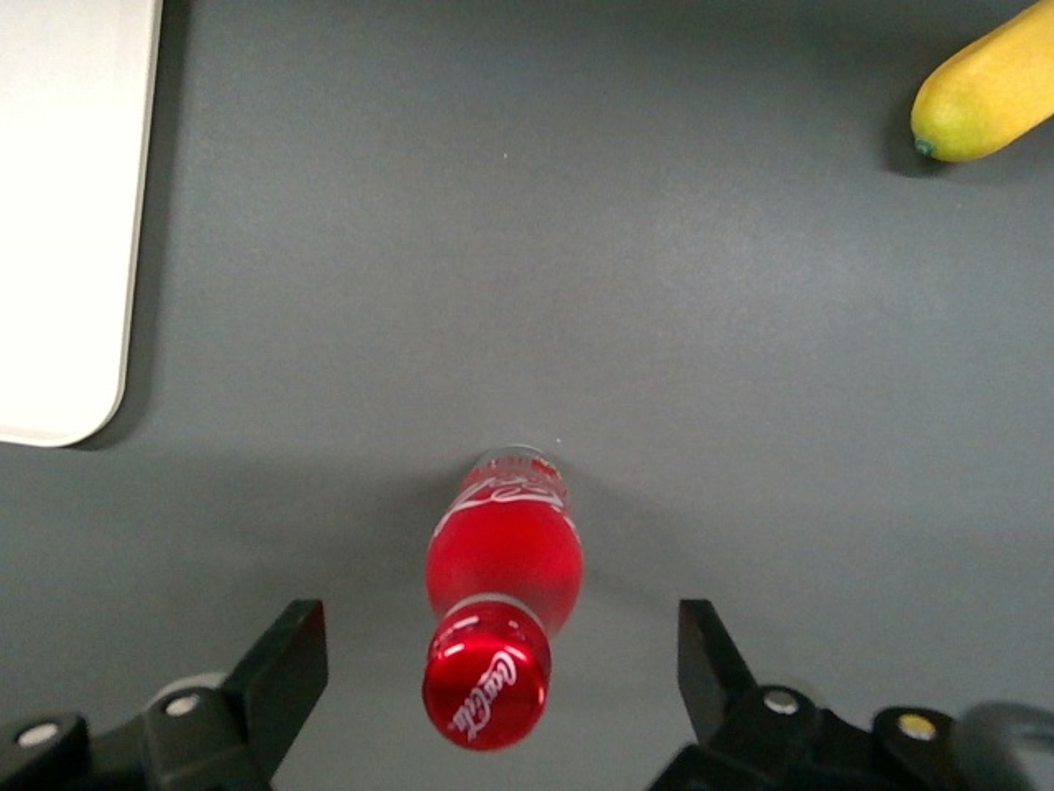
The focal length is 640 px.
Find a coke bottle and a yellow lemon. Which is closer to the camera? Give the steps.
Coke bottle: pixel (498, 577), depth ≈ 17.2 cm
Yellow lemon: pixel (988, 99), depth ≈ 26.5 cm
Compare the depths: 17.2 < 26.5
Closer to the camera: coke bottle
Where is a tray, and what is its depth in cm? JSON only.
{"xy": [66, 216], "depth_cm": 29.9}
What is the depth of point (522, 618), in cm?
14.4
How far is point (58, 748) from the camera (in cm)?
9.0
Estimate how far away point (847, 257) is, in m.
0.310
